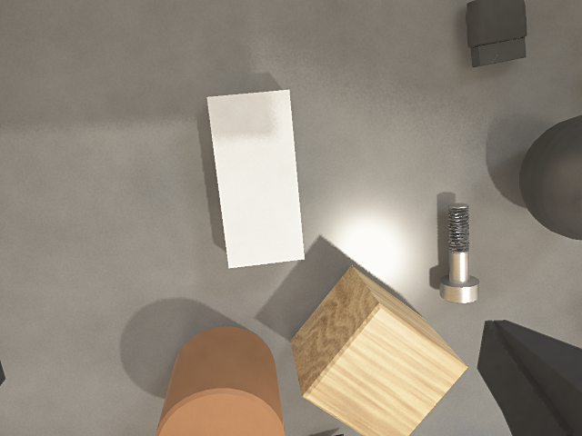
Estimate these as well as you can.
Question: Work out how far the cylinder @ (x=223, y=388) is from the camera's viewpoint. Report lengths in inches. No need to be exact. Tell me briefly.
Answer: Approximately 7in.

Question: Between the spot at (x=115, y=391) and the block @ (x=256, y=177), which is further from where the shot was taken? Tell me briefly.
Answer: Looks like the spot at (x=115, y=391).

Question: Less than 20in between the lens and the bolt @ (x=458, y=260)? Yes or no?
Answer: Yes

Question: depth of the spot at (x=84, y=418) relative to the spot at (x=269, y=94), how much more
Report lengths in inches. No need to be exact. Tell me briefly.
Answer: I'd say 2in.

